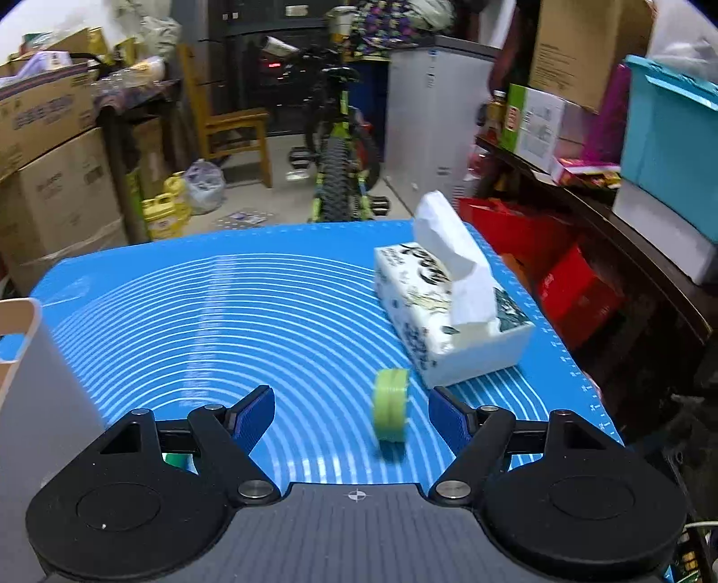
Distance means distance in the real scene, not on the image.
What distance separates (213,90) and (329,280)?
2.333 meters

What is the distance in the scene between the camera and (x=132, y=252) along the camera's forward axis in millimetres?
402

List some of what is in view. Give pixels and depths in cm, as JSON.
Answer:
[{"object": "blue mat", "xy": [202, 314], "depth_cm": 30.8}]

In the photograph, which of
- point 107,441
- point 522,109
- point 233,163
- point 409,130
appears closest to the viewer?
point 107,441

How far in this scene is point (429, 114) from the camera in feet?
3.649

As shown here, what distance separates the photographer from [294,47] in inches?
39.62

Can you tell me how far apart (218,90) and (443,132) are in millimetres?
1888

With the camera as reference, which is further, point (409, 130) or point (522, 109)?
point (409, 130)

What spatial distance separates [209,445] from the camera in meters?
0.072

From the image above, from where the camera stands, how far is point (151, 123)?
110.2cm

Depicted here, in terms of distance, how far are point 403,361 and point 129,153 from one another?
130.4 centimetres

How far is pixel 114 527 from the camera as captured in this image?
0.121 feet

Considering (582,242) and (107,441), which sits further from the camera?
(582,242)

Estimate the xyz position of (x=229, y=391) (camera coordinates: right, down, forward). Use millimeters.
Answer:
(-100, 60, 244)

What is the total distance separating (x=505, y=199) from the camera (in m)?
1.036

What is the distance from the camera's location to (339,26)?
1706 millimetres

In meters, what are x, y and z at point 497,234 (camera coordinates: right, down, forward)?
(0.401, -0.230, 0.889)

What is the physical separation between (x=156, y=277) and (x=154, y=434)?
1.143ft
